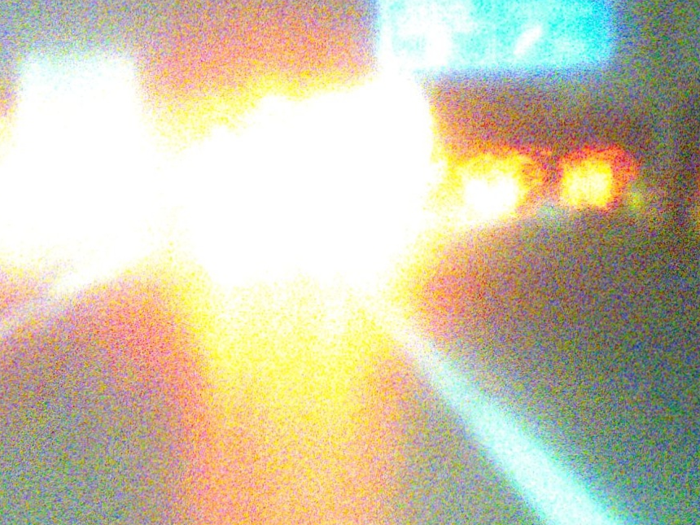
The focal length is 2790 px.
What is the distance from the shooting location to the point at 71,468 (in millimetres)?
14196

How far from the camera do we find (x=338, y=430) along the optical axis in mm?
16007

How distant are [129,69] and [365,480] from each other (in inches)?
1763

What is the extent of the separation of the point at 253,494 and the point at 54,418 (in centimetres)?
405

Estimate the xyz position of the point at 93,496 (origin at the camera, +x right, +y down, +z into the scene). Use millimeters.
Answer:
(-1174, 1062, 12763)

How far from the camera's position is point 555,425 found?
638 inches

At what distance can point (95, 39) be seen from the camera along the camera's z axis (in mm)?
58076

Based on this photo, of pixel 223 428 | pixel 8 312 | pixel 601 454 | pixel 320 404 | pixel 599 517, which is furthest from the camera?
pixel 8 312

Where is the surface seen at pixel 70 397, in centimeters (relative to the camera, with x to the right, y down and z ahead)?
(-182, 87, 1817)

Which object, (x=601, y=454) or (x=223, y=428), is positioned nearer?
(x=601, y=454)

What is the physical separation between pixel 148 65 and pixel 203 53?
118cm

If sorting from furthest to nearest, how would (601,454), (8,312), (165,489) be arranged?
(8,312)
(601,454)
(165,489)

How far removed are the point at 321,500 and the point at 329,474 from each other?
1.50 m

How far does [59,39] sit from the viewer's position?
5812 cm

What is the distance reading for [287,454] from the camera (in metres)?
14.7

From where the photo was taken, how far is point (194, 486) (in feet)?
43.2

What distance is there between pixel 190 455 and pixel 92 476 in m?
0.78

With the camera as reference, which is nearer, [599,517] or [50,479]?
[599,517]

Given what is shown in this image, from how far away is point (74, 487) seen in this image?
43.2ft

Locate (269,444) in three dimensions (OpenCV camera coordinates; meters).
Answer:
(-0.43, 0.97, 14.94)

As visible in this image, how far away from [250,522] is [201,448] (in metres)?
3.68

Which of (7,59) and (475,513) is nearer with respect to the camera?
(475,513)

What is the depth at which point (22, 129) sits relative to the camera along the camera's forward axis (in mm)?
58105
